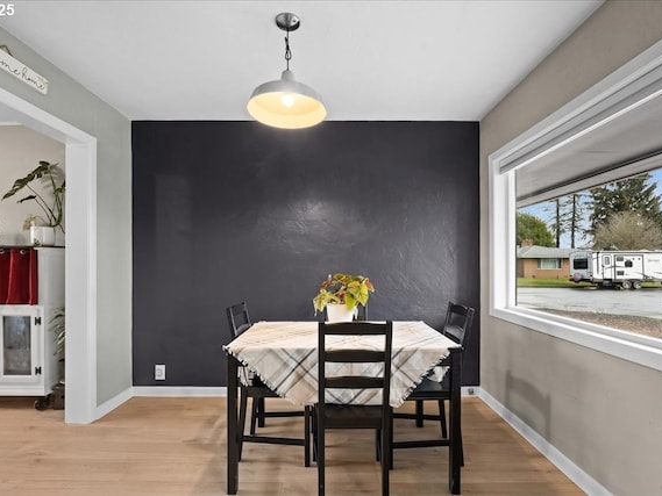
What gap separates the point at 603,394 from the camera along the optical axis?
7.54 feet

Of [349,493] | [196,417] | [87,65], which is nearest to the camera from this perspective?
[349,493]

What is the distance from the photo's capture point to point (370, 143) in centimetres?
426

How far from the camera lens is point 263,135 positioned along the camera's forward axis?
4.27m

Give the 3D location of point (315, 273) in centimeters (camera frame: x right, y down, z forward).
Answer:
(-14, 25, 425)

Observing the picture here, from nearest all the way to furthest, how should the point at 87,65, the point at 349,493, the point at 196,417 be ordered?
1. the point at 349,493
2. the point at 87,65
3. the point at 196,417

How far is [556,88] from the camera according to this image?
2783 millimetres

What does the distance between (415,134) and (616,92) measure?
2.13 meters

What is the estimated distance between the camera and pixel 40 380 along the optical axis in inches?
151

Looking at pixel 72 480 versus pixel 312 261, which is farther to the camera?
pixel 312 261

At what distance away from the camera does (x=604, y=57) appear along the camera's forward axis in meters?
2.30

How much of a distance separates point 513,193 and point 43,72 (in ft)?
12.0

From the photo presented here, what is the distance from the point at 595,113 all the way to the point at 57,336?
174 inches

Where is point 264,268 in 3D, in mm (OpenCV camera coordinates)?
(-635, 201, 4249)

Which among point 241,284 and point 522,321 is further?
point 241,284

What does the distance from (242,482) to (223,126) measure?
10.2ft

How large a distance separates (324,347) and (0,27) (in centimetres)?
261

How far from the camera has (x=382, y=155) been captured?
14.0ft

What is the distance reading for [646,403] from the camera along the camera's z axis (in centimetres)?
200

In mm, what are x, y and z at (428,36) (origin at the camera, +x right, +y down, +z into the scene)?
(590, -1277, 2667)

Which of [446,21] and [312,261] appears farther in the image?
[312,261]

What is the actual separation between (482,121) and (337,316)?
247 cm

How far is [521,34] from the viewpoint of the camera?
8.61 feet
